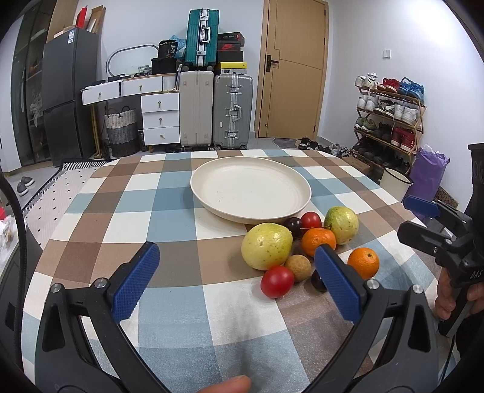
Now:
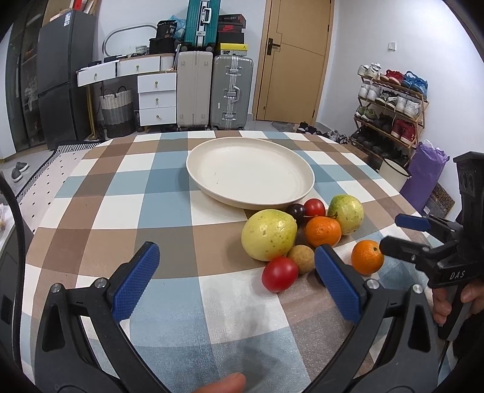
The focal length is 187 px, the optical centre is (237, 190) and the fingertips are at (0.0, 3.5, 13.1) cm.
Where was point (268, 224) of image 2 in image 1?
[265, 236]
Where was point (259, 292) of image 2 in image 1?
[258, 298]
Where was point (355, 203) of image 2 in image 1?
[350, 214]
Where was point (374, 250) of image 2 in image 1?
[369, 256]
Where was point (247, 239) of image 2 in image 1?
[246, 250]
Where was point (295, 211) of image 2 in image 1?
[292, 224]
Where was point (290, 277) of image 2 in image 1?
[286, 283]
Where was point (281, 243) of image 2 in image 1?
[277, 253]
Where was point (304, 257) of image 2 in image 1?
[300, 266]
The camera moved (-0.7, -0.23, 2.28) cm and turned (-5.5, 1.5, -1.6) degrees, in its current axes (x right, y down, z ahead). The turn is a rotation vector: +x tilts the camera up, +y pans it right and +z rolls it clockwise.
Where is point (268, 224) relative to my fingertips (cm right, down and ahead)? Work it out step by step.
Same point in image 1: (265, 236)
Lens distortion: small
Corrected for the turn = (265, 236) rotated by (5.5, -1.5, 1.6) degrees = (259, 218)
Parallax in x = 259 − 268 = -9 px, too small to triangulate
Depth ≈ 19.6 cm
Right of the camera ≈ 3.4 cm
Down from the camera ≈ 3.7 cm
Offset = (right, down, depth) − fingertips = (3.4, 3.7, 19.6) − (0.0, 3.5, 13.1) = (3.4, 0.2, 6.5) cm
If I closed now, would that point be between the fingertips? no
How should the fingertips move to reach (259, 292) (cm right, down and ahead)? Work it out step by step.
Same point in image 1: (258, 298)
Lens distortion: too large to triangulate
Depth ≈ 18.1 cm
Right of the camera ≈ 2.4 cm
Down from the camera ≈ 11.2 cm
Offset = (right, down, depth) − fingertips = (2.4, 11.2, 18.1) − (0.0, 3.5, 13.1) = (2.4, 7.7, 5.0) cm
If I closed now, would that point be between the fingertips? no
